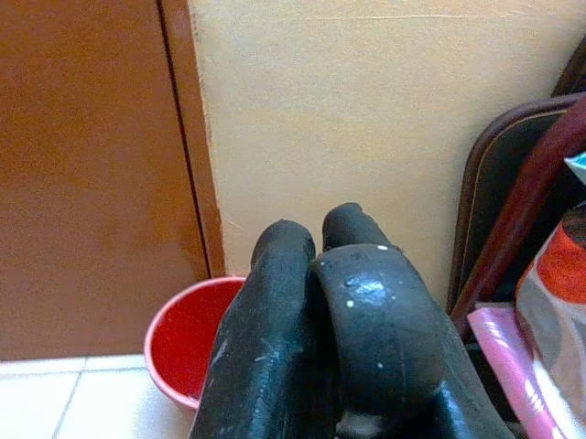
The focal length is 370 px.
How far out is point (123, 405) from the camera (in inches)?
32.32

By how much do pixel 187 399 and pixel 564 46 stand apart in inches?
28.91

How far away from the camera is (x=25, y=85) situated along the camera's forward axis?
50.9cm

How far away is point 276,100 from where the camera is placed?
0.54m

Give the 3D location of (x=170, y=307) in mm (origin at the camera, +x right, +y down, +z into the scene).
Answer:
(-228, 173, 687)

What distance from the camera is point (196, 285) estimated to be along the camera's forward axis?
716 mm

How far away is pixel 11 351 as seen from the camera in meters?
0.86

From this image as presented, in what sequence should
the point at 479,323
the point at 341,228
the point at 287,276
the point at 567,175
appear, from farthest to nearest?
the point at 479,323 > the point at 567,175 > the point at 341,228 > the point at 287,276

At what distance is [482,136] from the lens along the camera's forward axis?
549 millimetres

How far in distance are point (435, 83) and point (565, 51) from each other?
0.18 meters

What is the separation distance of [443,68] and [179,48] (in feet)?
1.20

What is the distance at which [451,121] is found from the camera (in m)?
0.57

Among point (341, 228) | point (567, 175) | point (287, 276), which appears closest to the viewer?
point (287, 276)

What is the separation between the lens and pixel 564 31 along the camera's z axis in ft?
1.64

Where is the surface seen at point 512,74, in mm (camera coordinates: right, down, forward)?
(315, -202, 530)

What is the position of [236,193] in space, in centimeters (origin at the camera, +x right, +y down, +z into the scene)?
(-9.8, -3.7, 64.2)

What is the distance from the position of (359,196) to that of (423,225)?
14.6cm

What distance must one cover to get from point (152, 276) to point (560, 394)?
70.2 cm

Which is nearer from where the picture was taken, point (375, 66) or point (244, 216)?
point (375, 66)

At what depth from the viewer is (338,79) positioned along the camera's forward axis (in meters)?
0.53

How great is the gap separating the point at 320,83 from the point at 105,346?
0.78 meters

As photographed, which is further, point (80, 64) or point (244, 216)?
point (244, 216)

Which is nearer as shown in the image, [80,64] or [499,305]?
[80,64]
